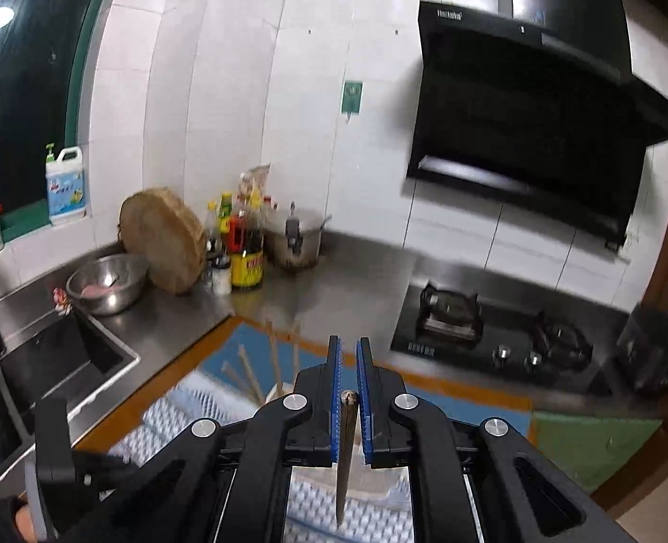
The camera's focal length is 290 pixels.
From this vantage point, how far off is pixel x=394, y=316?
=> 86.5 cm
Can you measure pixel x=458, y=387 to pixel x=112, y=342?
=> 84.4 cm
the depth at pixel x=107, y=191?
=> 75.3 cm
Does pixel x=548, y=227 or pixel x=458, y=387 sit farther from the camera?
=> pixel x=548, y=227
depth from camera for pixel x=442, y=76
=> 74.4 cm
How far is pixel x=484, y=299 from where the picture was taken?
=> 101.7 cm
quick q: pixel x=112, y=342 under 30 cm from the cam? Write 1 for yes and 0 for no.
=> 0
